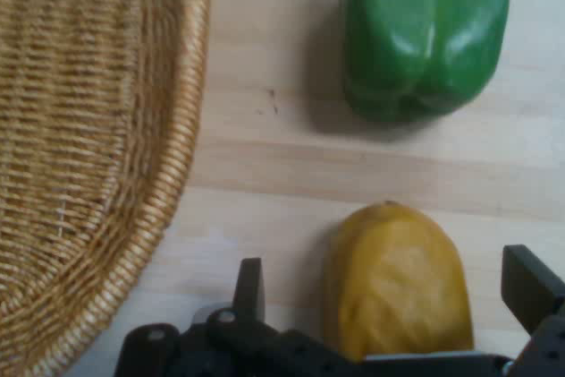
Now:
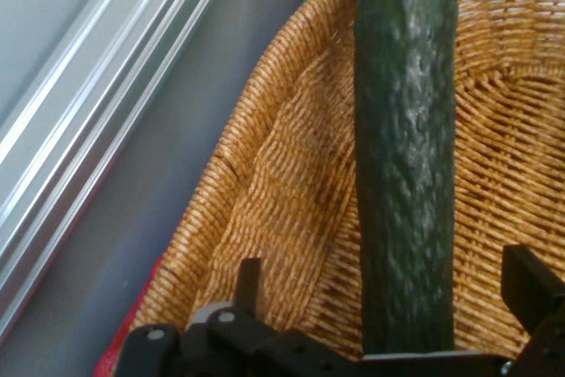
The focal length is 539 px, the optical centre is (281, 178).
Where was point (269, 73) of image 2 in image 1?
out of view
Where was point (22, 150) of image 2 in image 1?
out of view
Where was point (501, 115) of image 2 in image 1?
out of view
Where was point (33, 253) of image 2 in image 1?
out of view
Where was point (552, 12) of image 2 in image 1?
out of view
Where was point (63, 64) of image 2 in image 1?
out of view
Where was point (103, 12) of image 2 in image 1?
out of view
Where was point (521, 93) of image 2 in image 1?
out of view
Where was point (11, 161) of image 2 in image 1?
out of view
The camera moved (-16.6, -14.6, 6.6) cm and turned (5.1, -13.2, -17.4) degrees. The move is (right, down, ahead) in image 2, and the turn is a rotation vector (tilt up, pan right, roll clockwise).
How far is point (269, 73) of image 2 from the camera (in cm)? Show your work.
Match in image 1: out of view, so can't triangulate
Depth by eye ≈ 22.0 cm
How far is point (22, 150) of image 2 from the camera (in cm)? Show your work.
Match in image 1: out of view, so can't triangulate
Depth by eye ≈ 30.3 cm
